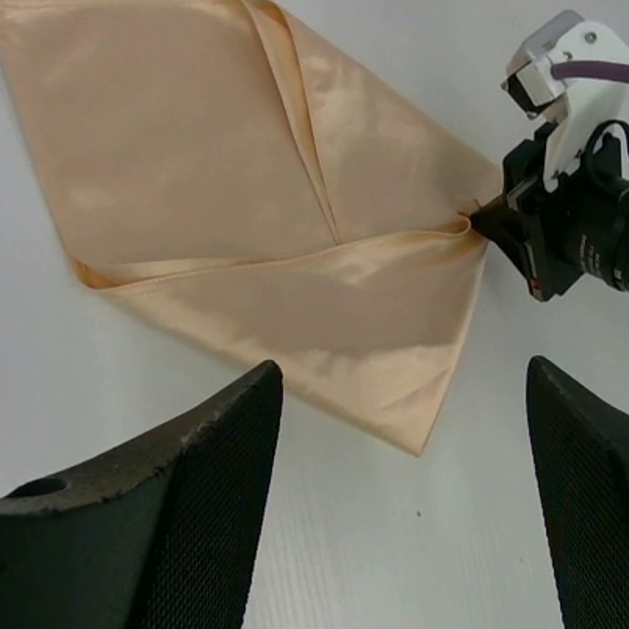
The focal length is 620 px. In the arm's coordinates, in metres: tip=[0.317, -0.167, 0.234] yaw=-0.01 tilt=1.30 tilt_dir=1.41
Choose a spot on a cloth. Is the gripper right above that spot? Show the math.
Cloth: pixel (244, 188)
Spot straight below the gripper: (214, 465)
Offset right in the image ≈ -0.001 m
Offset up in the image ≈ 0.170 m
Image right, in the arm's axes = (cos(yaw), sin(yaw)) = (cos(-0.01), sin(-0.01)) = (1.000, -0.010)
Image up, in the arm's axes = (-sin(yaw), cos(yaw)) = (0.010, 1.000)
Move = offset right × image right + offset up × image up = -0.001 × (1.000, -0.010) + 0.170 × (0.010, 1.000) = (0.001, 0.170) m
Target = tip + move = (0.317, -0.167) + (0.001, 0.170) = (0.318, 0.003) m
Length of the move = √(0.001² + 0.170²) = 0.170 m
Lined up (within 0.02 m)? 0.170 ≥ 0.02, so no
